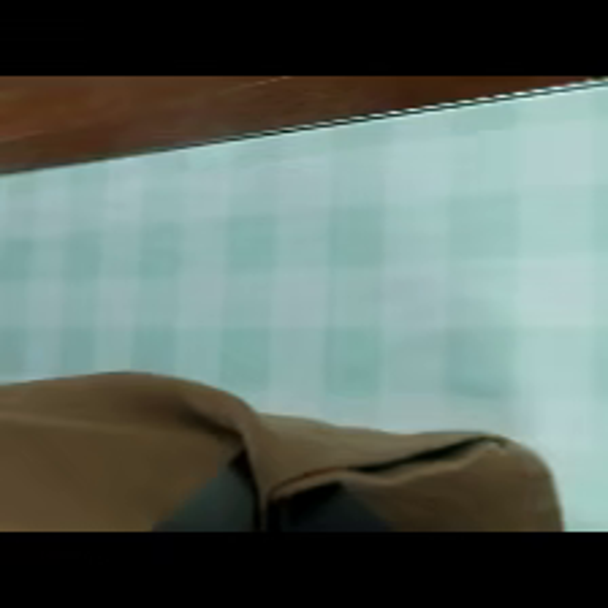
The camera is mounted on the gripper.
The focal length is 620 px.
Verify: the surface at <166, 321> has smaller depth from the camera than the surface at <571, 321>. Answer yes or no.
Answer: no
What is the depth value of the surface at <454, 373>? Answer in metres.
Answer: 0.376
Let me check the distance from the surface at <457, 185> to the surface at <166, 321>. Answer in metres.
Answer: 0.226
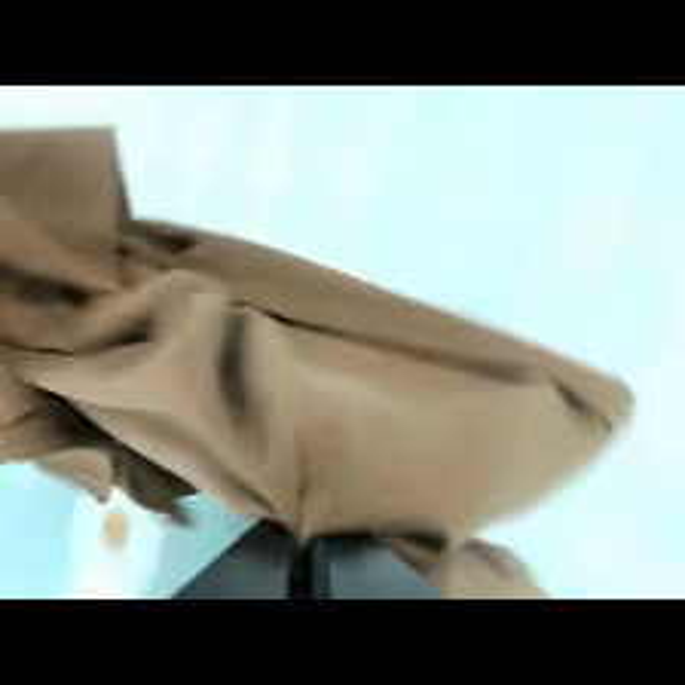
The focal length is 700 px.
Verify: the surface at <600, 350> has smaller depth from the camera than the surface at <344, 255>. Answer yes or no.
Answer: yes
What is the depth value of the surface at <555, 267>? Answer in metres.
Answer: 0.400
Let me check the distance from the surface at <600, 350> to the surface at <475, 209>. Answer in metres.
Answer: 0.110
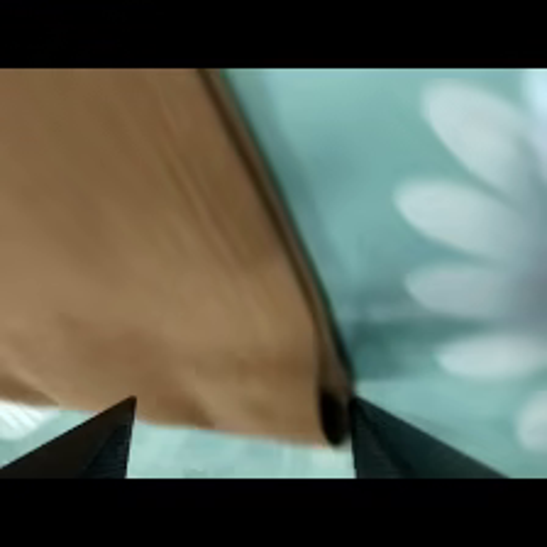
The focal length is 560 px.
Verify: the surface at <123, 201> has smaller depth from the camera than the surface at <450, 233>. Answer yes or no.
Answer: no
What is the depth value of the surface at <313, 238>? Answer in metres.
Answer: 0.157
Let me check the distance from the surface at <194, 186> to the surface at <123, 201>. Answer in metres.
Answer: 0.029
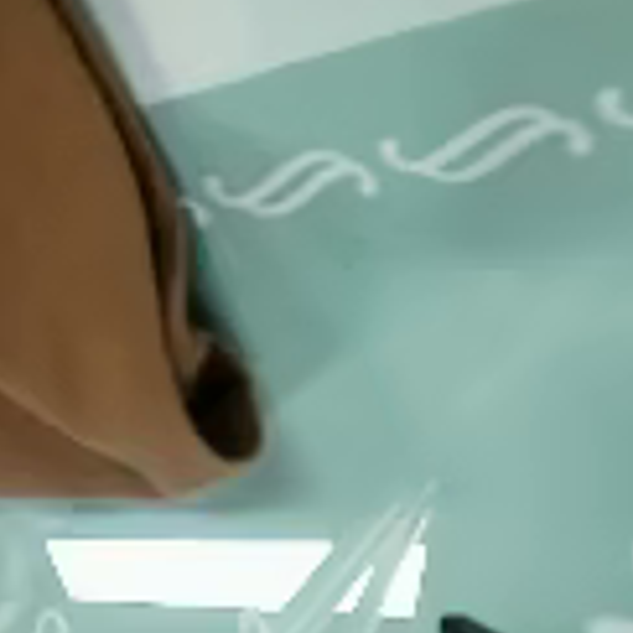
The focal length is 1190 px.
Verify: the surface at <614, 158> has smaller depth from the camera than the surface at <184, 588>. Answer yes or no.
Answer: yes
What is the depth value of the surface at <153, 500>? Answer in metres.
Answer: 0.265
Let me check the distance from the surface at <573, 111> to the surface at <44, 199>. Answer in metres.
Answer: 0.101
